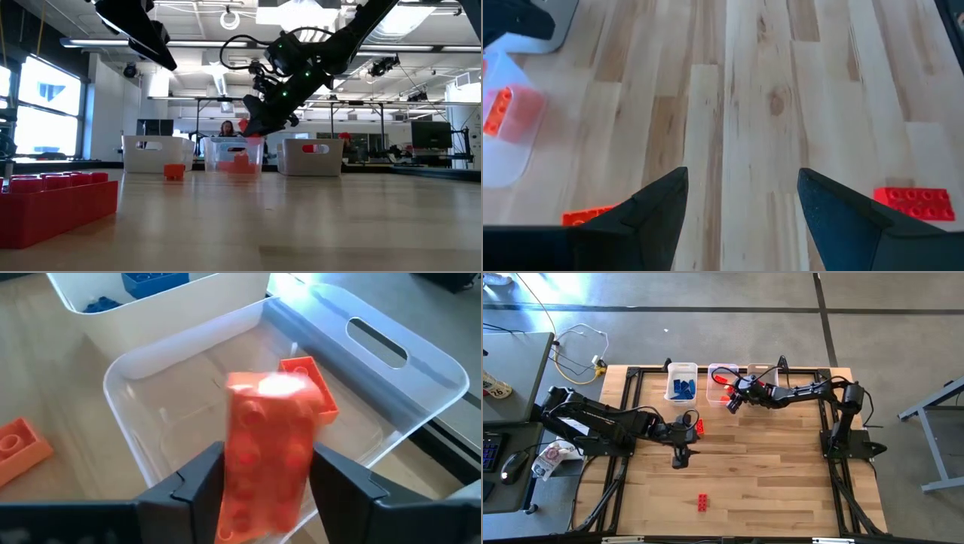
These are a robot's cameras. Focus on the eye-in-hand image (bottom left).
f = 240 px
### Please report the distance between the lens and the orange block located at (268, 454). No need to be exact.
9cm

